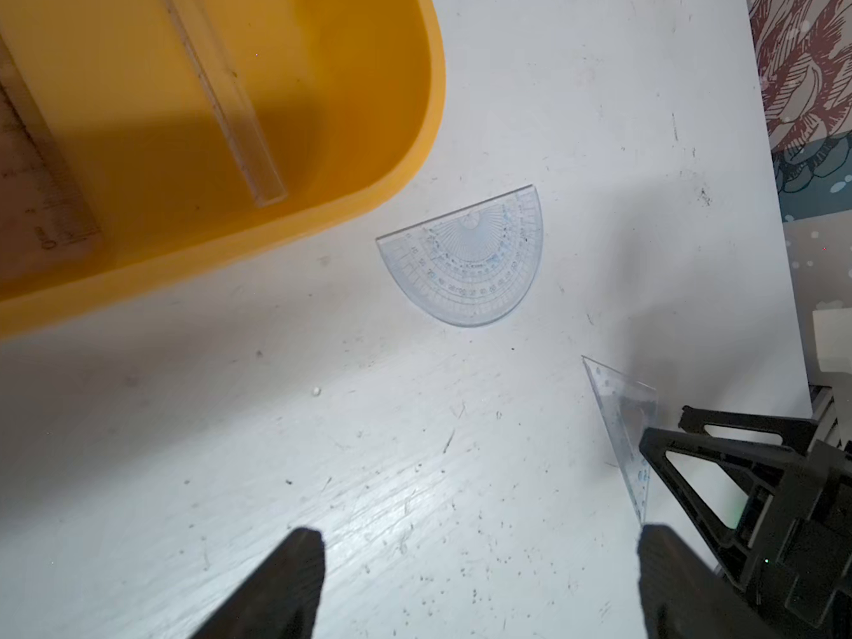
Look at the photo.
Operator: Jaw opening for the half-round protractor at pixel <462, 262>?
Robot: 5.6 cm.
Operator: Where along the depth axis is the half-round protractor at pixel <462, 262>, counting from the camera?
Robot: 21.5 cm.
